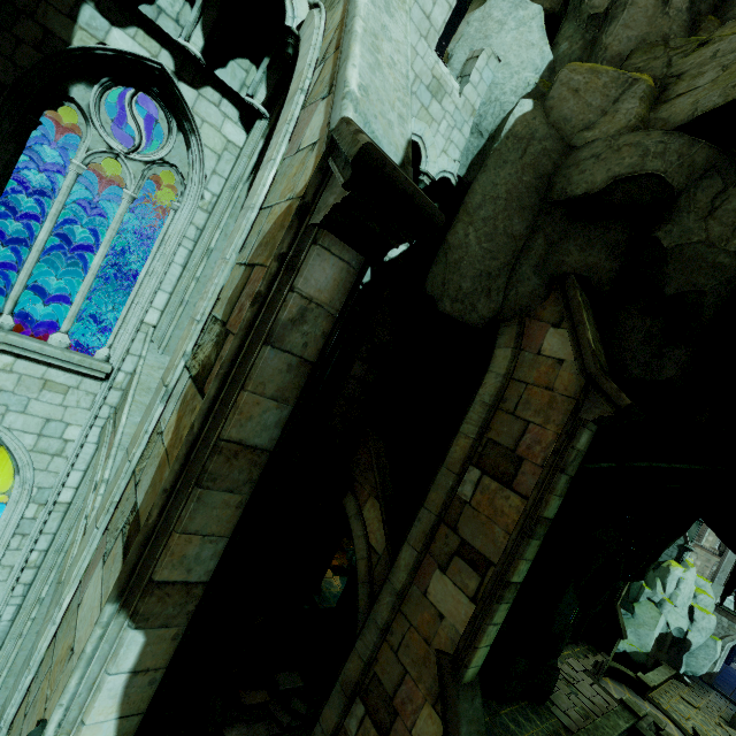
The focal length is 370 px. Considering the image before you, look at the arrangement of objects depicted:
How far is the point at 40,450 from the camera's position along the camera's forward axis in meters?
7.03

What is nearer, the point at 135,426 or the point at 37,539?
the point at 135,426

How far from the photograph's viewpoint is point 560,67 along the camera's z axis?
356 inches

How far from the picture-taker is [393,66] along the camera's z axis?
13.2 ft

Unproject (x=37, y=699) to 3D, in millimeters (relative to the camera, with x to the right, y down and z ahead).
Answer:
(-3404, 3416, 3789)

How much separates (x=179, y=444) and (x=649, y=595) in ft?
133

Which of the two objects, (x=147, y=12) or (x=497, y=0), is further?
(x=497, y=0)

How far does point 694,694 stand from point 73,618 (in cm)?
4234

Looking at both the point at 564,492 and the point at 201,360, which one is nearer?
the point at 201,360

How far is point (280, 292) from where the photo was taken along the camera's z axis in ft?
9.91

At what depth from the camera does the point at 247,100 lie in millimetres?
6895

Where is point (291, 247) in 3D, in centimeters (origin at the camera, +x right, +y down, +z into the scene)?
(-63, -99, 303)

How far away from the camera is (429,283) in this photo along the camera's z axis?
8711mm

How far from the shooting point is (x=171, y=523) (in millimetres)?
3016

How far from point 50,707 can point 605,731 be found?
67.8ft

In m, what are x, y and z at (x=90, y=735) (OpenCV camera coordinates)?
(-2.27, 3.00, 3.00)

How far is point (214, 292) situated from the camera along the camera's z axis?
4.14m

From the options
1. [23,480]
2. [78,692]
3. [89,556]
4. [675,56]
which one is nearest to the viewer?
[78,692]

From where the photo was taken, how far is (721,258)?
6.18 metres

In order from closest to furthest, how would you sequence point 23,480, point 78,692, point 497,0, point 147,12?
point 78,692
point 147,12
point 23,480
point 497,0

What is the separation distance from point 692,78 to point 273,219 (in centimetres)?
860

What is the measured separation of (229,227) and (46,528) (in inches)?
274

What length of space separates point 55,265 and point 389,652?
13148 mm
